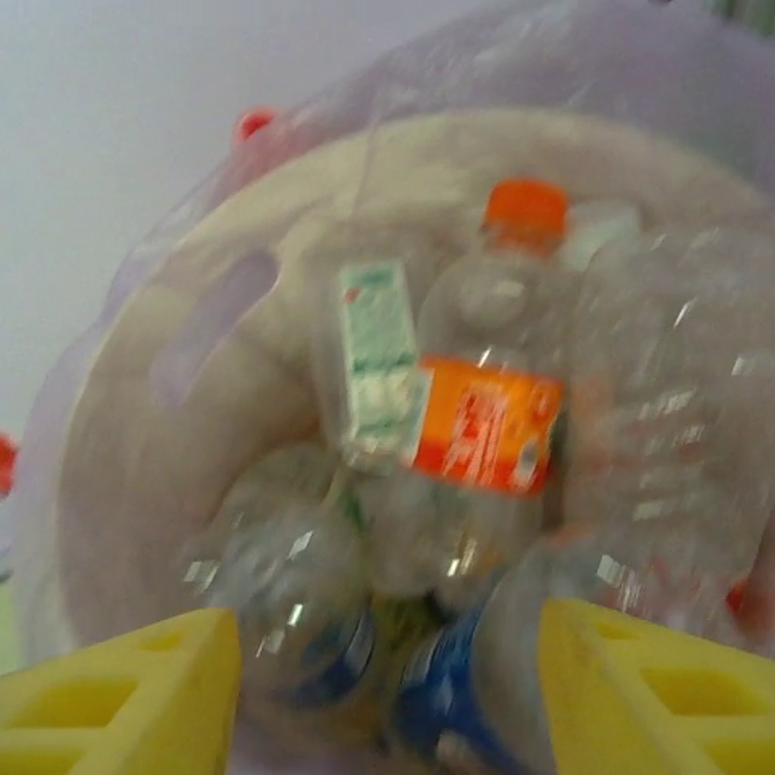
If this photo were printed and then turned round through a half circle, which side would the bottle at pixel (691,370) be on, left or right? Answer: left
Suppose a gap were cut just big enough for the bottle at pixel (691,370) to drop through. Could the orange cap at pixel (527,209) be dropped through it? Answer: yes
Which of the orange cap at pixel (527,209) or the bottle at pixel (691,370) has the larger y coordinate if y increases downward in the image? Answer: the bottle
Is the horizontal gap from the orange cap at pixel (527,209) to the right edge bigger than half the image width? Answer: no
Putting the orange cap at pixel (527,209) and the bottle at pixel (691,370) in a lunchbox without changing their sideways order in the image, on which side does the orange cap at pixel (527,209) end up: right or left? Answer: left
